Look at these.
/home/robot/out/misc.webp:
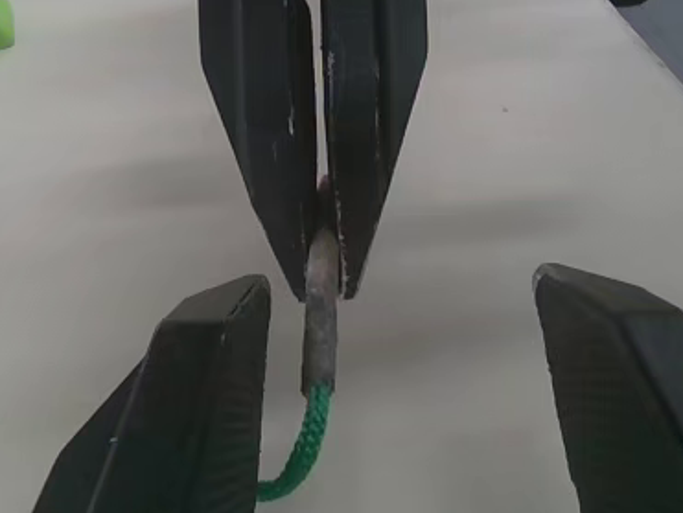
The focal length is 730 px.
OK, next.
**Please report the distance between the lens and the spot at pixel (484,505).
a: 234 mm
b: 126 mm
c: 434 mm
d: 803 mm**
b

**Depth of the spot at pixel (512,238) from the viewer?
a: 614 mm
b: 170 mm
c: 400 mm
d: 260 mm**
b

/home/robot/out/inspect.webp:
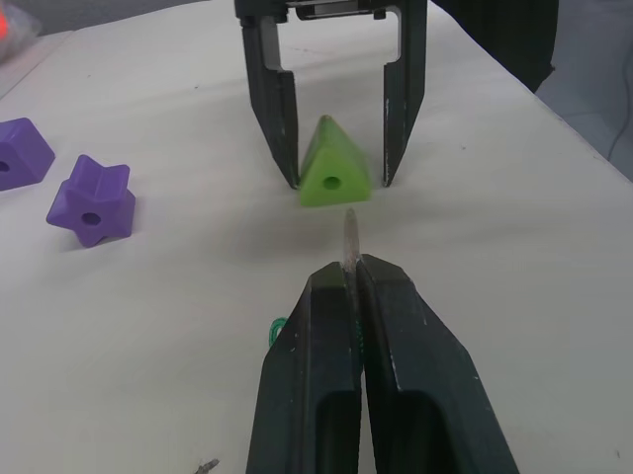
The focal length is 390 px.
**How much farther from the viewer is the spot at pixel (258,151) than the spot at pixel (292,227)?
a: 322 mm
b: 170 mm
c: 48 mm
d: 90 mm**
c

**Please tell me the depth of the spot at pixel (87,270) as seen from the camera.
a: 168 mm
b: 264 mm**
a

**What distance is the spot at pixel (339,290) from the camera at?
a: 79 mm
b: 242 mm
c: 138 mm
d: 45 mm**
a

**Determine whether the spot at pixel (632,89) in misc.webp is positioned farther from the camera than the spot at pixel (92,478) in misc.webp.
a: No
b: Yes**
b

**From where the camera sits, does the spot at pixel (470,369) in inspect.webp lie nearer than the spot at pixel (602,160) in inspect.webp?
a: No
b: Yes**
b

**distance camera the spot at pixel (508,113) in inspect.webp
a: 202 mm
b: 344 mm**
a

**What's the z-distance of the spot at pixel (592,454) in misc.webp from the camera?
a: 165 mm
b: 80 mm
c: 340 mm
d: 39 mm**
b

